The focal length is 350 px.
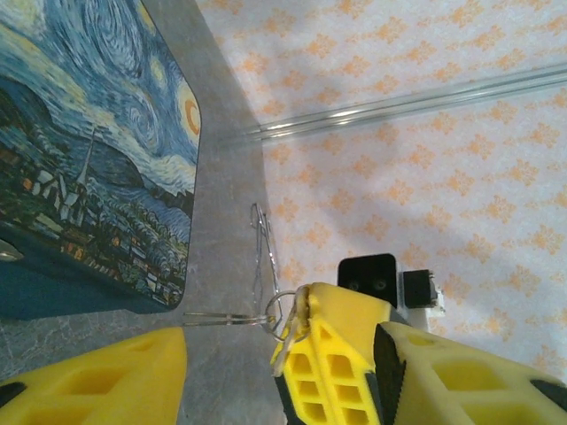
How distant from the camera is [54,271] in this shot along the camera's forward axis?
10.1 centimetres

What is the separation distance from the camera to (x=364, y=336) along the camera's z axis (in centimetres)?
13.3

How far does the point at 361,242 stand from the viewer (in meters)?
0.73

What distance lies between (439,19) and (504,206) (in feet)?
1.24

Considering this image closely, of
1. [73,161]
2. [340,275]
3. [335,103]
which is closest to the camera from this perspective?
[73,161]

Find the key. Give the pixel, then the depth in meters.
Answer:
(291,341), 0.141 meters

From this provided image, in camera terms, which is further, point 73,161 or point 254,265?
point 254,265

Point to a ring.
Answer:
[280, 315]

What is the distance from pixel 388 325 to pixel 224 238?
370mm

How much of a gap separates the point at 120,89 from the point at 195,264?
23.9 centimetres

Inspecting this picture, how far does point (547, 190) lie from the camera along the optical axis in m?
0.68

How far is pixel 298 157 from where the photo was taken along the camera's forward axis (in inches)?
32.38

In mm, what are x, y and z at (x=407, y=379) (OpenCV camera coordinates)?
(25, 33, 68)

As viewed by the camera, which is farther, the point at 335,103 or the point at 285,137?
the point at 285,137

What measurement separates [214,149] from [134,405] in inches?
16.36

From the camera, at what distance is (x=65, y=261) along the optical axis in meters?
0.10

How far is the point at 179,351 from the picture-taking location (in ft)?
0.28

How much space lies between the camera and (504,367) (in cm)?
6.6

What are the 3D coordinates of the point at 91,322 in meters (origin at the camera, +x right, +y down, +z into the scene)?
(-0.108, 0.063, 0.200)
